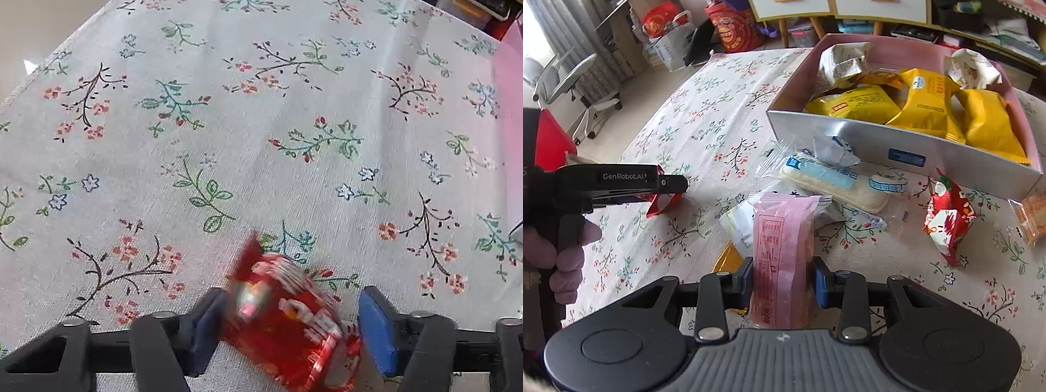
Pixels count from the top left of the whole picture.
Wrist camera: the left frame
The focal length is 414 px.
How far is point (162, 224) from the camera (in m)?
0.175
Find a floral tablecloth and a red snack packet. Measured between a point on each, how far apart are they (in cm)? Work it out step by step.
Floral tablecloth: at (213, 125), depth ≈ 21.1 cm
Red snack packet: at (293, 338), depth ≈ 13.0 cm
Offset in the image plane ≈ 9.4 cm
Depth offset = 21.1 - 13.0 = 8.1 cm
Straight-line distance = sqrt(offset in the image plane^2 + depth offset^2) = sqrt(9.4^2 + 8.1^2) = 12.4 cm
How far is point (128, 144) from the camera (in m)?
0.192
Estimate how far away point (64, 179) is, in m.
0.174
